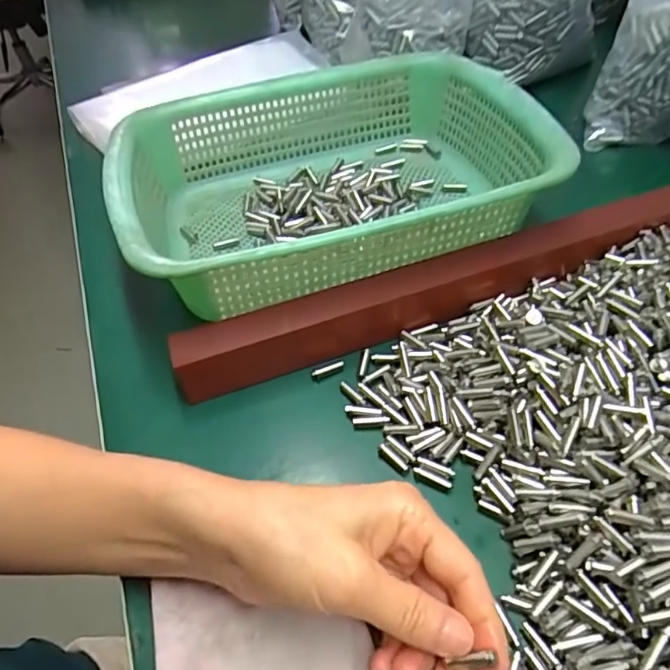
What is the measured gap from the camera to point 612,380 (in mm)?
285

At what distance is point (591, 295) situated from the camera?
13.15 inches

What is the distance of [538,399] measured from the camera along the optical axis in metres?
0.29

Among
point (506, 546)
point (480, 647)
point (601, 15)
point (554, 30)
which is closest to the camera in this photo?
point (480, 647)

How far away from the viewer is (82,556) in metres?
0.25

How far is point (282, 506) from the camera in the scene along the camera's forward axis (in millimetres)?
215

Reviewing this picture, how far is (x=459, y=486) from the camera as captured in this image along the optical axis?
0.29m

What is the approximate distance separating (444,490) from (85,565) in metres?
0.18

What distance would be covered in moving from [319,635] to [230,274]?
19.5cm

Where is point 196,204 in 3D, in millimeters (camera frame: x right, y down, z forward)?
(-117, -111, 460)

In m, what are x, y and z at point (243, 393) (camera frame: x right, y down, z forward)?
(-0.057, 0.037, 0.338)

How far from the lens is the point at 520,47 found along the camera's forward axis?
0.54 meters

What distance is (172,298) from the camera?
36.8 cm

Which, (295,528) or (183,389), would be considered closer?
(295,528)

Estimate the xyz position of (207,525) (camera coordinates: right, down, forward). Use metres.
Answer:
(-0.050, 0.075, 0.215)

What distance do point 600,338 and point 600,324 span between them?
1.1 centimetres

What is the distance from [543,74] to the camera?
22.29 inches

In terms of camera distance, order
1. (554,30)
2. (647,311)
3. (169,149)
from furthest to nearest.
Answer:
(554,30) → (169,149) → (647,311)

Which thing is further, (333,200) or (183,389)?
(333,200)

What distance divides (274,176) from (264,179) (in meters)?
0.01

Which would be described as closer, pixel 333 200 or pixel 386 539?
pixel 386 539

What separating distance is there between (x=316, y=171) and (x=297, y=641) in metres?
0.38

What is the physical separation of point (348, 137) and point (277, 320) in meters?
0.24
